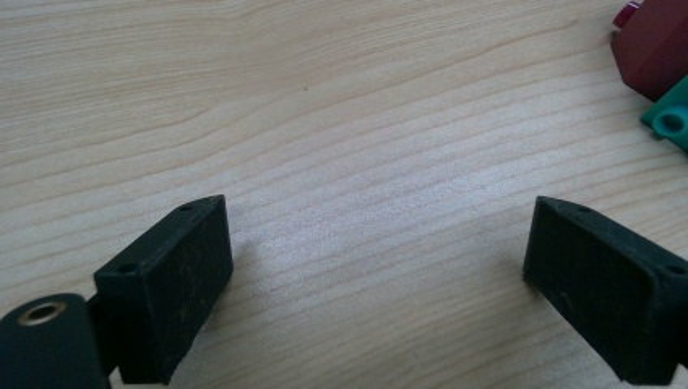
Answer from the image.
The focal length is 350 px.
Checking: how far is the spot at pixel (273, 88) from my camera right now?
Approximately 13.3 centimeters.

What's the camera's distance to the spot at pixel (310, 112)?
Approximately 12.7 centimeters.

Please verify whether the lens is less than 5 centimeters from the spot at pixel (416, 143). Write 1 for yes and 0 for no.
0

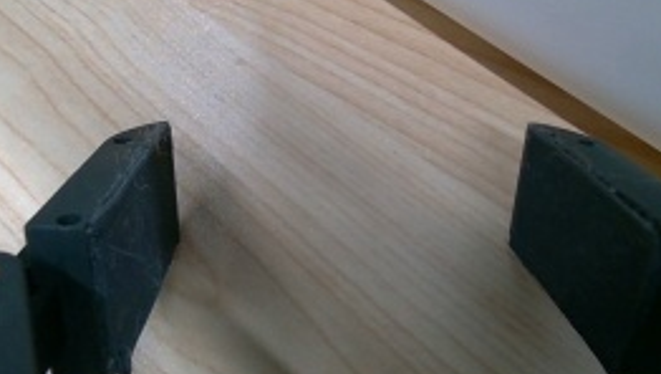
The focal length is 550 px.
Checking: how far is the spot at pixel (187, 157) from my camera right now?
Approximately 11.1 centimeters.

What's the camera's distance to the spot at pixel (165, 327)?
Approximately 9.8 centimeters.

Please verify whether the lens is less than 20 centimeters from the spot at pixel (528, 344). Write 1 for yes and 0 for no.
1

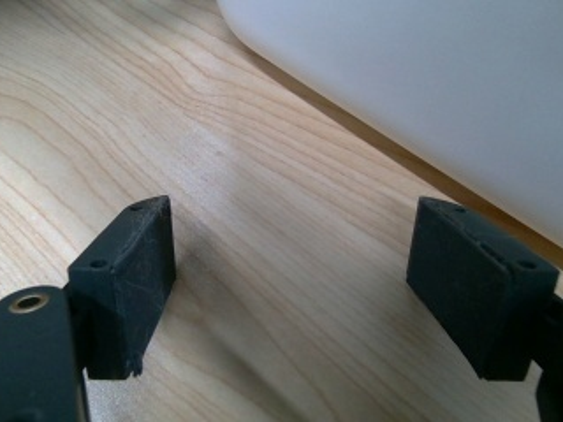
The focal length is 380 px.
Checking: how far is the spot at pixel (437, 106) from my camera right now?
Approximately 9.7 centimeters.

What's the camera's distance to the spot at pixel (285, 190)?
Approximately 11.8 centimeters.

Please verify whether the lens is less than 20 centimeters from the spot at pixel (240, 291). Write 1 for yes and 0 for no.
1

